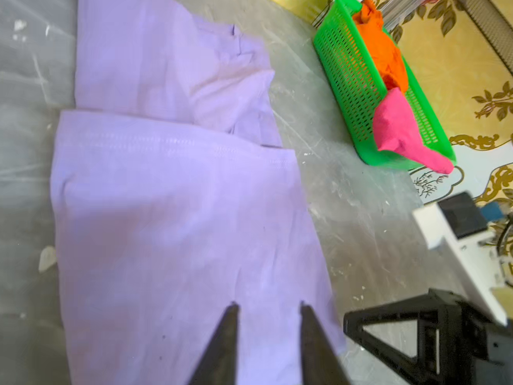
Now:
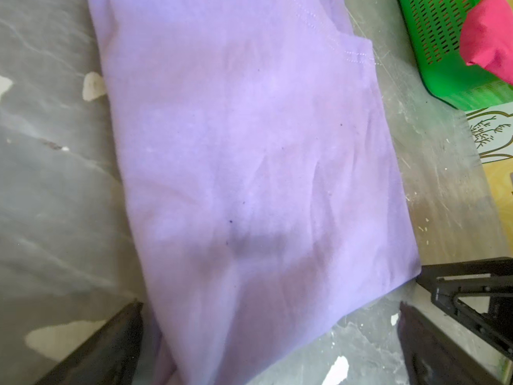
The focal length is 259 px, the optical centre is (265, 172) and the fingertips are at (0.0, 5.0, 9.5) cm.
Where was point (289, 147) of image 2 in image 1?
[211, 262]
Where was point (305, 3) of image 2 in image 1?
[225, 145]
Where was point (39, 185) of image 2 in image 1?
[0, 351]
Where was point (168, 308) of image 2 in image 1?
out of view
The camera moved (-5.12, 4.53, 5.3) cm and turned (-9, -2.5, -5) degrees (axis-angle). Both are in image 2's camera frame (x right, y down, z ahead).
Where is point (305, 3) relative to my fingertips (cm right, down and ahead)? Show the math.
Same point in image 1: (225, 145)
Lens distortion: small, but non-square pixels can throw off triangulation
Depth by eye ≈ 17.7 cm
Right of the camera ≈ 2.7 cm
Down from the camera ≈ -10.8 cm
Offset = (right, down, depth) - fingertips = (2.7, -10.8, 17.7) - (0.0, 5.0, 9.5) = (2.7, -15.8, 8.2) cm
If I closed now, would that point be between the fingertips? no
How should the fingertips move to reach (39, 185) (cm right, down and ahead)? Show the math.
Same point in image 1: (0, 351)
Lens distortion: small, but non-square pixels can throw off triangulation
Depth by eye ≈ 9.1 cm
Right of the camera = (x - centre x) × depth / focal length = (39 - 265) × 9.1 / 259 = -7.9 cm
Down from the camera = (y - centre y) × depth / focal length = (185 - 172) × 9.1 / 259 = 0.5 cm
Offset = (right, down, depth) - fingertips = (-7.9, 0.5, 9.1) - (0.0, 5.0, 9.5) = (-7.9, -4.5, -0.4) cm
If I closed now, would that point be between the fingertips? no
